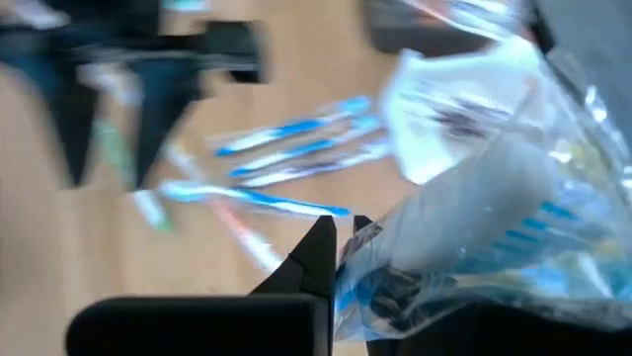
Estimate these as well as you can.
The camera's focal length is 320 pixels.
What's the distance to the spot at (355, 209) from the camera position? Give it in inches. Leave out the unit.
13.9

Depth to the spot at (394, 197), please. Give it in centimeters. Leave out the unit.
36.9

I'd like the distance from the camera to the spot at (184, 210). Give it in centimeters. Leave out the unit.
30.6

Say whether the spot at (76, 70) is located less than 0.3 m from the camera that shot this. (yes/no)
Yes

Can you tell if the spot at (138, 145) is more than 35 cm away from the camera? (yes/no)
No

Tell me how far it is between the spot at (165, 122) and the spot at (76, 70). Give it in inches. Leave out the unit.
2.4

